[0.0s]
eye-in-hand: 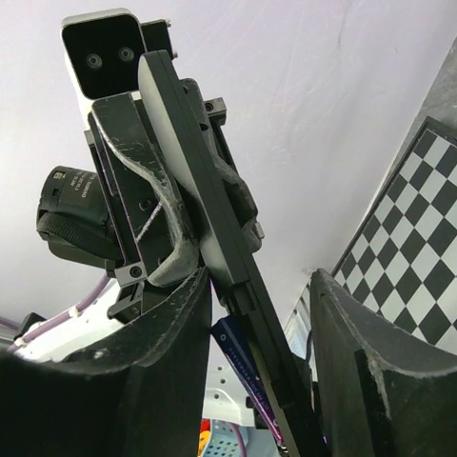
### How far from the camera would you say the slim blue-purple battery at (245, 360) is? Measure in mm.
134 mm

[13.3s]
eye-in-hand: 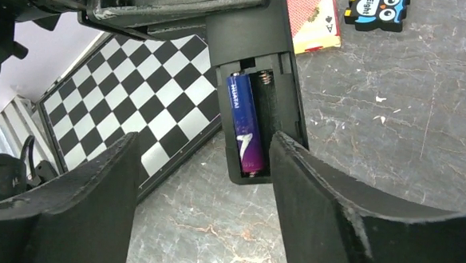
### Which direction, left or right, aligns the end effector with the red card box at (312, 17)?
Right

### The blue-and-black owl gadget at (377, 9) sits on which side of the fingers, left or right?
Right

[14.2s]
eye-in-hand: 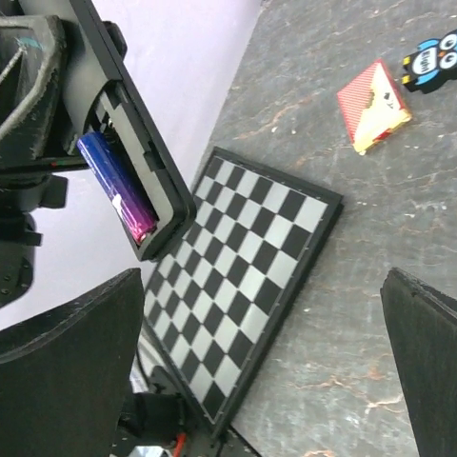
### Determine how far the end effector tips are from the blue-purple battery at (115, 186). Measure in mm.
61 mm

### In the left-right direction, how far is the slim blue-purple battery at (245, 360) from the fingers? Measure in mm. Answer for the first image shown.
Left by 5 mm

